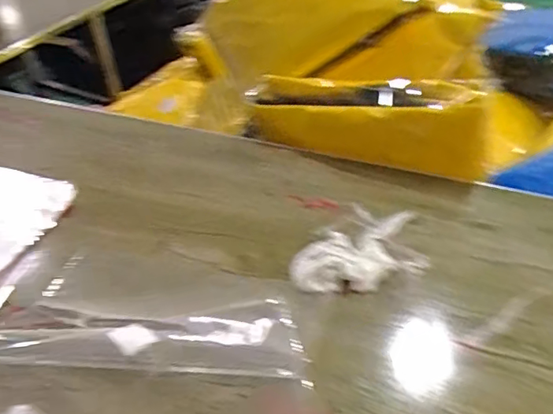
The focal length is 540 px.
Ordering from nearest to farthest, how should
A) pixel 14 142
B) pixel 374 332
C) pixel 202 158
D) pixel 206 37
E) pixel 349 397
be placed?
pixel 349 397
pixel 374 332
pixel 202 158
pixel 14 142
pixel 206 37

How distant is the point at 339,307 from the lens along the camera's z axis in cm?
53.9

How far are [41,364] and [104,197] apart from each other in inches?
10.67

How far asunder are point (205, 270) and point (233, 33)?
527 millimetres

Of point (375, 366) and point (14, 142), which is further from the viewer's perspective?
point (14, 142)

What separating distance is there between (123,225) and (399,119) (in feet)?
1.225

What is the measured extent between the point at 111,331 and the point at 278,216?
0.243 metres

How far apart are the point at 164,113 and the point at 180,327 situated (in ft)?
2.370

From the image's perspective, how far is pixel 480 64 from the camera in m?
0.937

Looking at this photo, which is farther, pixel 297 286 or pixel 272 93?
pixel 272 93

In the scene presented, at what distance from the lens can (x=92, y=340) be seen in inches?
20.40

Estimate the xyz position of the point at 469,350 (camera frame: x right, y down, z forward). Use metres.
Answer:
(0.179, 0.133, 0.498)

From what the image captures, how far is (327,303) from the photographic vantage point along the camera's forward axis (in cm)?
54.3

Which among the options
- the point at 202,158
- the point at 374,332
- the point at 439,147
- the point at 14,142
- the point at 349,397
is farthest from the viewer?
the point at 14,142

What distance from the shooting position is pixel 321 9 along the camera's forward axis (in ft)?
2.790

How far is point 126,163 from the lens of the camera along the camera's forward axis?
79.7cm

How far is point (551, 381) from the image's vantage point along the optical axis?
472 millimetres

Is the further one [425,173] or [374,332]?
[425,173]

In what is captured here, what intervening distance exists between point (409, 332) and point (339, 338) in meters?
0.066

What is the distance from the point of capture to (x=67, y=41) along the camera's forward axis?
1.392 meters

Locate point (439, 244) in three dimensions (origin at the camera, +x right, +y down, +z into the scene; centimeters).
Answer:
(18.1, 4.2, 59.9)

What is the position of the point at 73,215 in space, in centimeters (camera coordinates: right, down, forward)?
(-25.8, 1.1, 68.6)

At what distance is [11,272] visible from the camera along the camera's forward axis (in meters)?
0.603
